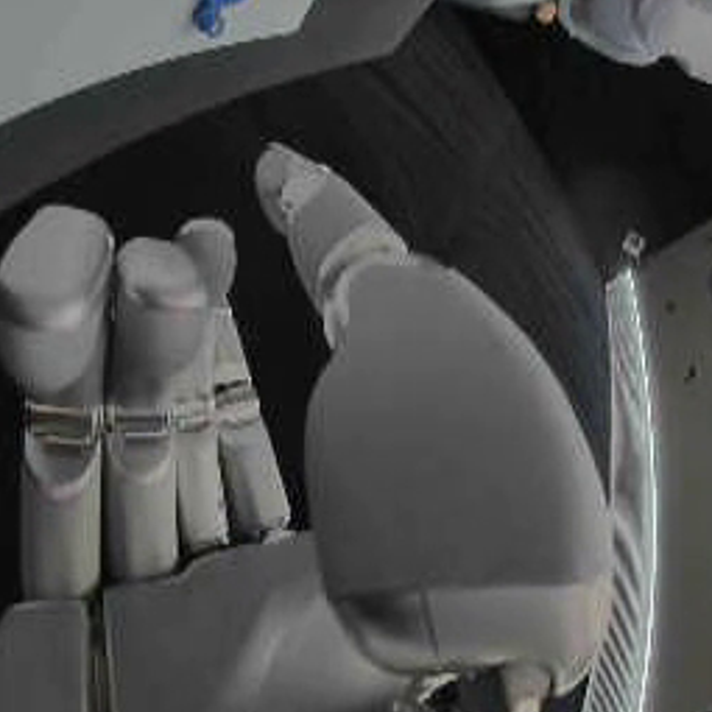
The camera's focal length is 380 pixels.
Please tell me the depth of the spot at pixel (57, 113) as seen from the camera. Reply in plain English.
The camera sees the spot at pixel (57, 113) at a depth of 18.1 centimetres.

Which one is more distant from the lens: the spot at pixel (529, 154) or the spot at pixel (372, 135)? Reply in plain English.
Comparing how far the spot at pixel (529, 154) and the spot at pixel (372, 135) are from the camera, the farther is the spot at pixel (529, 154).

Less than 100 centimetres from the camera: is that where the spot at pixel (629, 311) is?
No.

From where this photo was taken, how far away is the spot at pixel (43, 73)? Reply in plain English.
Along the camera's viewing axis, the spot at pixel (43, 73) is 14.3 centimetres out.

